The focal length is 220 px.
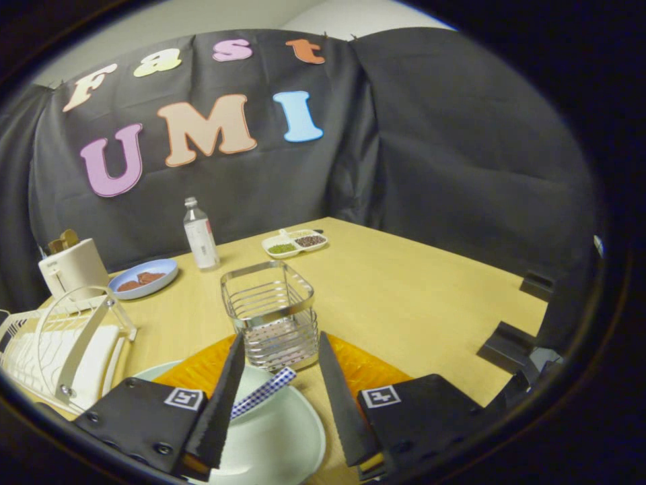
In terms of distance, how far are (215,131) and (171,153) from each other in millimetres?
198

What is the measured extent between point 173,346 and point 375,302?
29.6 centimetres

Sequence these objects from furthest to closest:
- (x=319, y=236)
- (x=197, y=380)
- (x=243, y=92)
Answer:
(x=243, y=92) > (x=319, y=236) > (x=197, y=380)

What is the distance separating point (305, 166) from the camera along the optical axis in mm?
873

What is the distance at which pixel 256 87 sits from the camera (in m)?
0.689

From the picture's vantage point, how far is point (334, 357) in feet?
0.356

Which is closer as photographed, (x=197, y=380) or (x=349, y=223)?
(x=197, y=380)

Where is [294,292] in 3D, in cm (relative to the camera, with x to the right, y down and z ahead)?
(-3.2, 6.6, 24.7)

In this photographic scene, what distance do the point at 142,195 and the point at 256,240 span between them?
19.85 inches

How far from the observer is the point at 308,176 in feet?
2.890

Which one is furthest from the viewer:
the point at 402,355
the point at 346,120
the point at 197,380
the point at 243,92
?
the point at 346,120

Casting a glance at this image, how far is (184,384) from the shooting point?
0.213 feet

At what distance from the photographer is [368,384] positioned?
0.080 metres

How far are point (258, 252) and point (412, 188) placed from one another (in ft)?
2.504

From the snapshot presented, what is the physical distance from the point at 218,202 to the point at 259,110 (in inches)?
19.12

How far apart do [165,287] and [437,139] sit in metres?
1.104

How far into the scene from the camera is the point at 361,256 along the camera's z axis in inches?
18.27

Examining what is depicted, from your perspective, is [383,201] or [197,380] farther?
[383,201]

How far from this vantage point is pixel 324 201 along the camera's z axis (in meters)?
0.926

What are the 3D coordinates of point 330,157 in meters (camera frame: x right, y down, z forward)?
(0.045, -0.418, 0.886)

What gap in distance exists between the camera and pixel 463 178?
70.1 cm

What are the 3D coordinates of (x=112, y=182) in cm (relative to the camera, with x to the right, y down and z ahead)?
(-77.5, -28.2, 51.5)

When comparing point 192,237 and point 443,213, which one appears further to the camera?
point 443,213
